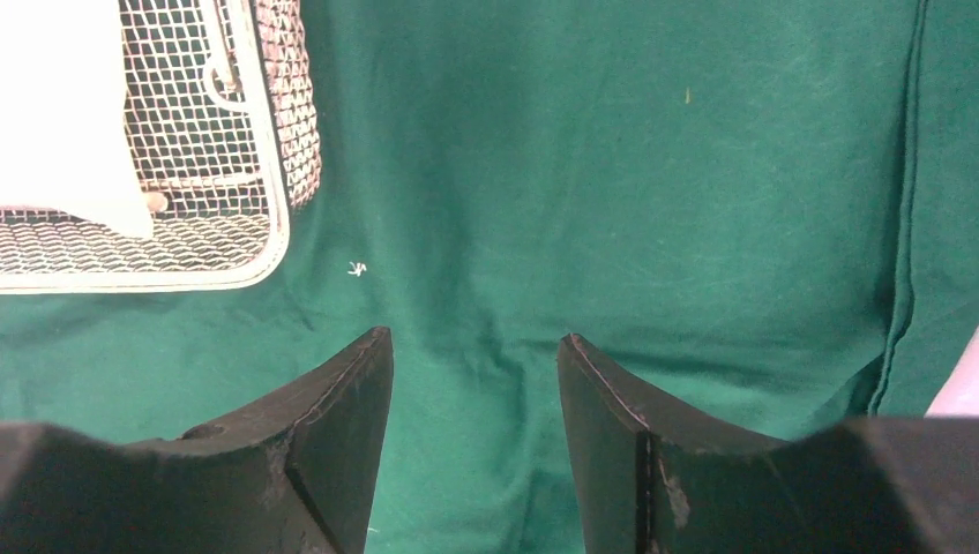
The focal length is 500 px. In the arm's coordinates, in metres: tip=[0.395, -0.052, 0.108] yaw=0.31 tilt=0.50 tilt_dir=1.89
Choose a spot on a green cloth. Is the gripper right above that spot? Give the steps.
Green cloth: pixel (664, 178)
Going straight down, the gripper lands at: (476, 250)
Error right in the image ≈ 0.083 m
Error up in the image ≈ 0.035 m
Image right, in the arm's axes = (cos(yaw), sin(yaw)) = (cos(0.31), sin(0.31)) = (0.952, 0.305)
Image up, in the arm's axes = (-sin(yaw), cos(yaw)) = (-0.305, 0.952)
Move = error right × image right + error up × image up = 0.083 × (0.952, 0.305) + 0.035 × (-0.305, 0.952) = (0.068, 0.059) m
Goal = tip + move = (0.395, -0.052) + (0.068, 0.059) = (0.463, 0.007) m
Length of the move = √(0.068² + 0.059²) = 0.090 m
Lined up (within 0.02 m)? 0.090 ≥ 0.02, so no
